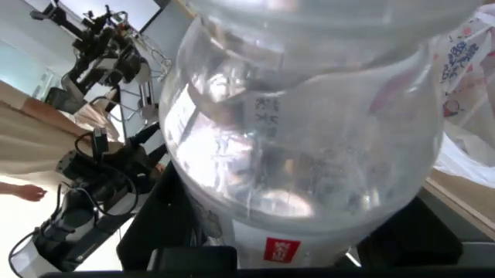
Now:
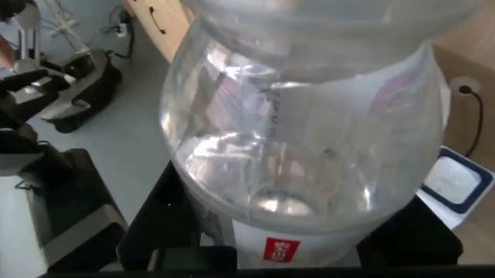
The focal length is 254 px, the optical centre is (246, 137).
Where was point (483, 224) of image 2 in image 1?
out of view
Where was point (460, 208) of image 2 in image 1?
out of view
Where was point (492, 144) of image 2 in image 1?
out of view
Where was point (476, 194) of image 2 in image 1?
out of view
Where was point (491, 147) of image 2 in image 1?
out of view
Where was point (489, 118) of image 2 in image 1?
out of view
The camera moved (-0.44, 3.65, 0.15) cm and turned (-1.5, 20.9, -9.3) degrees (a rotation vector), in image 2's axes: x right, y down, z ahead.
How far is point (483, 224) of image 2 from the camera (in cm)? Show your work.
Same point in image 1: out of view, so can't triangulate
Estimated depth ≈ 42.3 cm
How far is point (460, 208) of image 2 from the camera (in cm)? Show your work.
Same point in image 1: out of view, so can't triangulate
Estimated depth ≈ 38.9 cm
